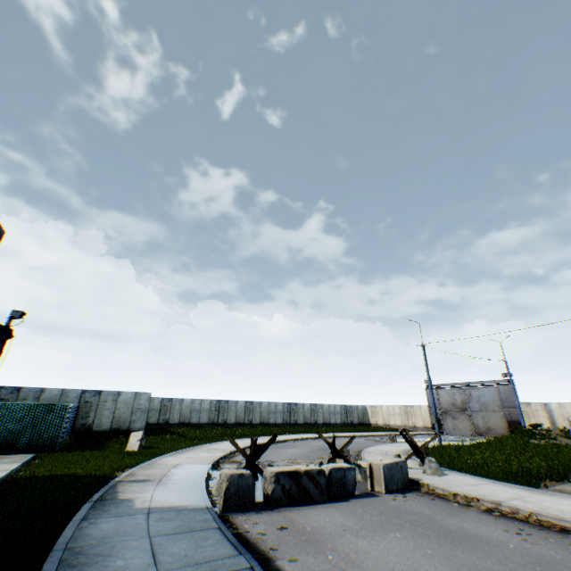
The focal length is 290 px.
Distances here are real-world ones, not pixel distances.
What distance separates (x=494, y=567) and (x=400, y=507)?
135 inches

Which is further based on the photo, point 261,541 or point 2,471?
point 2,471

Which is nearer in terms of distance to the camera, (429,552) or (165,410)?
(429,552)

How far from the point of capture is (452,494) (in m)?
9.18

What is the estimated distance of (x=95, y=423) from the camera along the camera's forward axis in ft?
70.4

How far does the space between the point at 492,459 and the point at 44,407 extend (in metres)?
23.5

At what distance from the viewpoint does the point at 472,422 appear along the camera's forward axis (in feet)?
116

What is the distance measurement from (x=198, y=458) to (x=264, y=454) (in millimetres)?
4614

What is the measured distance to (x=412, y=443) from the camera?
504 inches

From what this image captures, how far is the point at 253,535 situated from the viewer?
19.9ft

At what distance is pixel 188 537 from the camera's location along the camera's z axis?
17.8 feet

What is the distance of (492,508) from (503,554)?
348 centimetres

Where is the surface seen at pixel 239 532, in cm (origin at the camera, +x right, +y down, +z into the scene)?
(-100, 538, 623)

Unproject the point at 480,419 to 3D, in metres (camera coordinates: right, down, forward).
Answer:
(23.64, 16.28, 34.62)

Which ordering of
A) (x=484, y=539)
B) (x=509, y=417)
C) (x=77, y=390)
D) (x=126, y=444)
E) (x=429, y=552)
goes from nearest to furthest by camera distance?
(x=429, y=552), (x=484, y=539), (x=126, y=444), (x=77, y=390), (x=509, y=417)

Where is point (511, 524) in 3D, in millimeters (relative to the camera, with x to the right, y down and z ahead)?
(5576, 5884, 7039)

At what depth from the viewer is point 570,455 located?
15.9 meters

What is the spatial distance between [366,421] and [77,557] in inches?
2017

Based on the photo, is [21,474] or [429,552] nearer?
[429,552]

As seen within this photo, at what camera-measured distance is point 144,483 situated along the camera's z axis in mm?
9281

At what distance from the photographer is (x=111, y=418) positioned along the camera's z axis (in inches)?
867

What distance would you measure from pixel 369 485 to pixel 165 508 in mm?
6682

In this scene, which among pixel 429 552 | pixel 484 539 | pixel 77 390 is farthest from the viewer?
pixel 77 390
